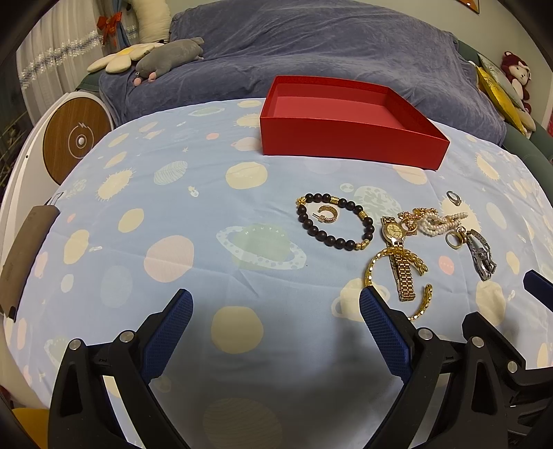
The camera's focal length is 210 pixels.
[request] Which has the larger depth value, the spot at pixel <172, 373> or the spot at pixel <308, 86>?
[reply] The spot at pixel <308, 86>
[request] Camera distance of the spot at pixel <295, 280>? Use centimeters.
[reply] Approx. 14.9 cm
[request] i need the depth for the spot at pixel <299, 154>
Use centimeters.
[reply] Approx. 23.9 cm
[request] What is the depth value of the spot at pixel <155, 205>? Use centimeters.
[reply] Approx. 20.1 cm
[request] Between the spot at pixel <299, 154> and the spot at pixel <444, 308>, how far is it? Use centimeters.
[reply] Approx. 21.8 cm
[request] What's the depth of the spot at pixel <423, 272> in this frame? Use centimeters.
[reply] Approx. 14.2 cm
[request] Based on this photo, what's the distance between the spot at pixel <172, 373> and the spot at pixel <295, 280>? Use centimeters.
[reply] Approx. 11.0 cm
